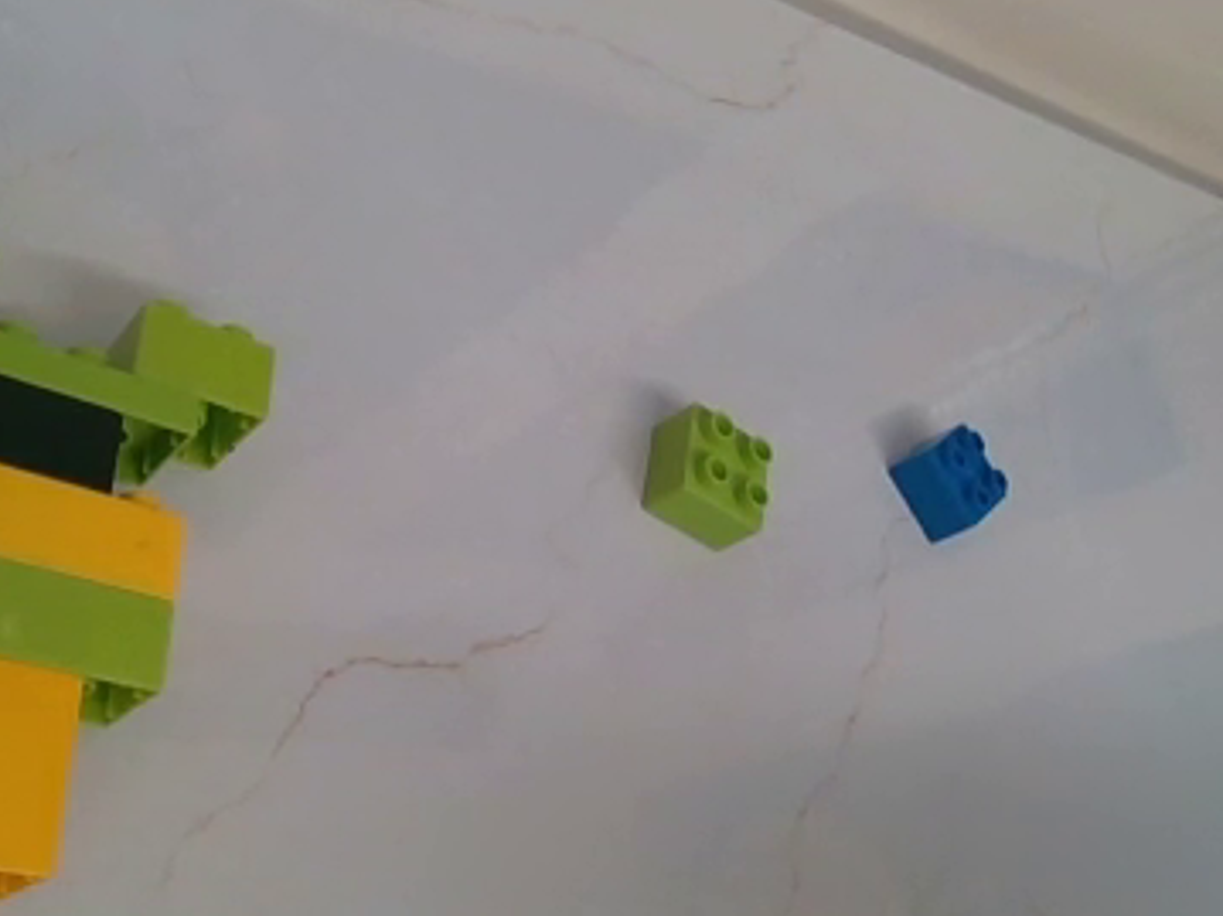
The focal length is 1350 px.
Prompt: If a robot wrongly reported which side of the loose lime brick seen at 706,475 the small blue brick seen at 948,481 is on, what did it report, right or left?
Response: left

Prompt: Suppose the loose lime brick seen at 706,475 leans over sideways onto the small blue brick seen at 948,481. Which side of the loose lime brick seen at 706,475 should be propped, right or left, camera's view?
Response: right

